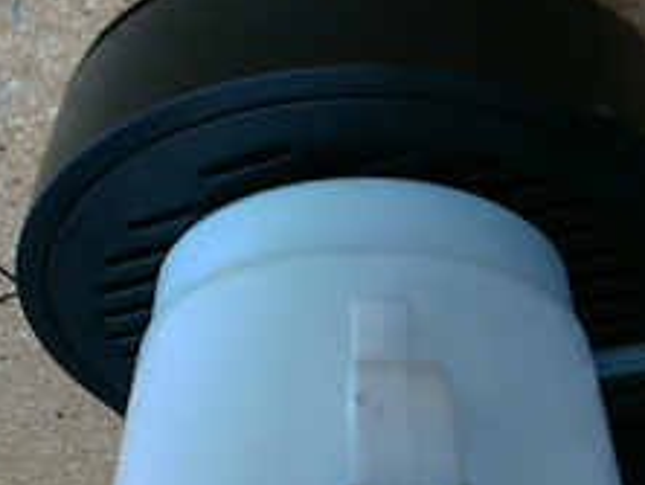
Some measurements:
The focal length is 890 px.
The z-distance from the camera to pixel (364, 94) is 4.5 inches.
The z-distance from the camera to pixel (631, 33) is 5.4 inches.
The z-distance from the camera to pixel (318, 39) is 4.5 inches.
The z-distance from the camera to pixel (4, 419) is 10.0 inches.
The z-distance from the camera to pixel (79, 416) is 9.9 inches.
